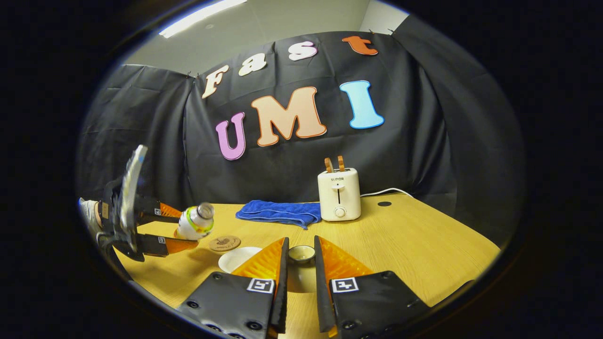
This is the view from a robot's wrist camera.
From the lens, the spot at <349, 229> is about 36.9 cm away.
The nearer to the camera, of the teacup lid at <301, 254> and the spot at <320, 135>, is the teacup lid at <301, 254>.
The 3D distance between the spot at <398, 91> and the spot at <320, 135> comes to 50.3 cm.
Measured in 3D, the distance from the spot at <296, 230> to the teacup lid at <301, 254> is 30.8 cm.
Between the spot at <348, 133> and the spot at <296, 230>, the one that comes first in depth is the spot at <296, 230>.
From the lens, the spot at <296, 68> is about 74.7 cm away.
